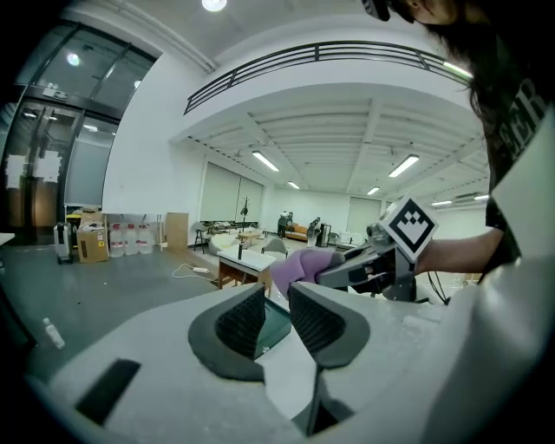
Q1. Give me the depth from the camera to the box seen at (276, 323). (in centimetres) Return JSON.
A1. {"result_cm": 31.6}

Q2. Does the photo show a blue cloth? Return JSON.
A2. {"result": false}

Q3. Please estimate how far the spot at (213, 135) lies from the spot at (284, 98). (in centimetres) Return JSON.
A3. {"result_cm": 215.5}

